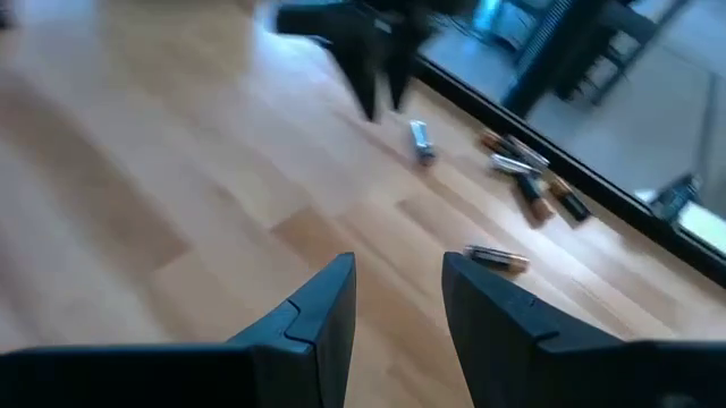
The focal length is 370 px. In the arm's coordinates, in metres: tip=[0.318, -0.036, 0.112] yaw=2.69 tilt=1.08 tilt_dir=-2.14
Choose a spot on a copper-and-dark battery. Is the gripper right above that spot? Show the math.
Copper-and-dark battery: at (497, 260)
Where the gripper would land: (335, 381)
Error right in the image ≈ 0.118 m
Error up in the image ≈ 0.094 m
Image right, in the arm's axes = (cos(yaw), sin(yaw)) = (cos(2.69), sin(2.69)) = (-0.900, 0.436)
Image up, in the arm's axes = (-sin(yaw), cos(yaw)) = (-0.436, -0.900)
Move = error right × image right + error up × image up = 0.118 × (-0.900, 0.436) + 0.094 × (-0.436, -0.900) = (-0.147, -0.033) m
Goal = tip + move = (0.318, -0.036) + (-0.147, -0.033) = (0.171, -0.069) m
Distance to move = √((-0.147)² + (-0.033)²) = 0.151 m
Lined up (within 0.02 m)? 0.151 ≥ 0.02, so no
